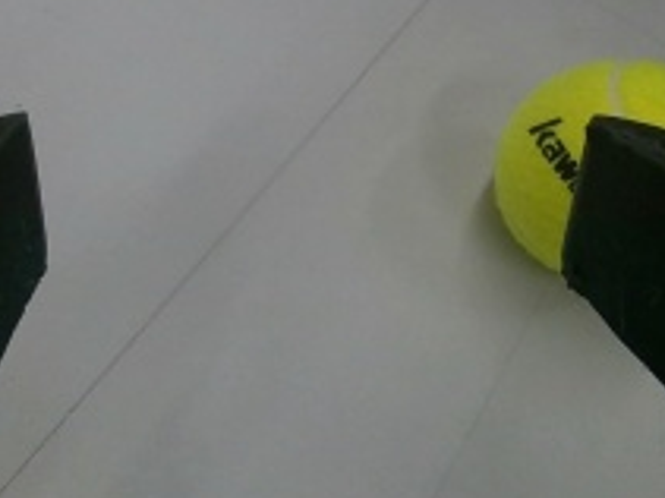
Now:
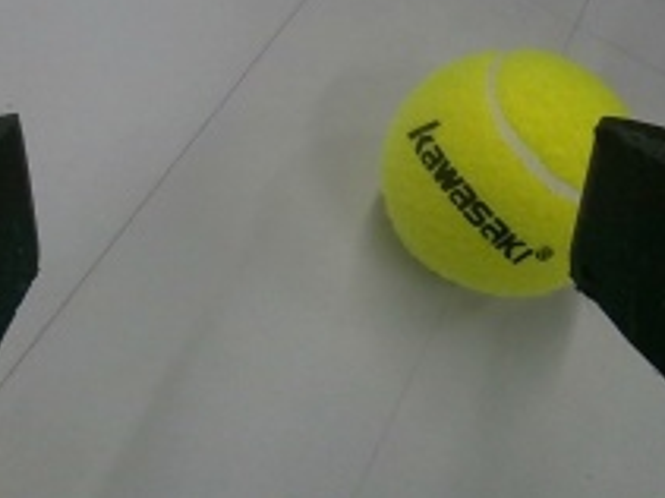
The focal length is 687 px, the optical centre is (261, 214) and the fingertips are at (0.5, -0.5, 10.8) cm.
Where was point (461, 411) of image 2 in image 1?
[559, 391]
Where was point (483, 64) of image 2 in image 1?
[603, 70]
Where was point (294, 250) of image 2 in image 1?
[407, 234]
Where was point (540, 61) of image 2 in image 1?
[658, 71]
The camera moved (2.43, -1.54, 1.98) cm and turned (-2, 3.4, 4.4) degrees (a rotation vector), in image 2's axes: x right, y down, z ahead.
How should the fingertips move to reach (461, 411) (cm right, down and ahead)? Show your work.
Match in image 1: (559, 391)
Lens distortion: small
Corrected for the turn = (559, 391) rotated by (2, -3.4, -4.4) degrees = (521, 341)
Parallax in y = 341 - 411 = -70 px
Pixels from centre = 341 - 214 = 127 px
Depth = (focal length * move down - pixels from centre * move ahead) / parallax = (687 * (-1.54) - 127 * 1.98) / (-70) = (-1057.98 - 251.46) / (-70) = -1309.44 / (-70) = 18.7 cm
Right of the camera = (x - centre x) * depth / focal length = (461 - 261) * 18.7 / 687 = 5.4 cm
Down from the camera = (y - centre y) * depth / focal length = (411 - 214) * 18.7 / 687 = 5.4 cm
Offset = (right, down, depth) - fingertips = (5.4, 5.4, 18.7) - (0.5, -0.5, 10.8) = (4.9, 5.9, 7.9) cm
If I closed now, would that point be between the fingertips? no
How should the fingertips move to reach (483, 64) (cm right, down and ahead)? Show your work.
Match in image 1: (603, 70)
Lens distortion: small
Corrected for the turn = (603, 70) rotated by (2, -3.4, -4.4) degrees = (544, 25)
Parallax in x = 544 - 483 = 61 px
Pixels from centre = 544 - 261 = 283 px
Depth = (focal length * move right - pixels from centre * move ahead) / parallax = (687 * 2.43 - 283 * 1.98) / 61 = (1669.41 - 560.34) / 61 = 1109.07 / 61 = 18.2 cm
Right of the camera = (x - centre x) * depth / focal length = (483 - 261) * 18.2 / 687 = 5.9 cm
Down from the camera = (y - centre y) * depth / focal length = (64 - 214) * 18.2 / 687 = -4.0 cm
Offset = (right, down, depth) - fingertips = (5.9, -4.0, 18.2) - (0.5, -0.5, 10.8) = (5.4, -3.5, 7.4) cm
If I closed now, would that point be between the fingertips? no
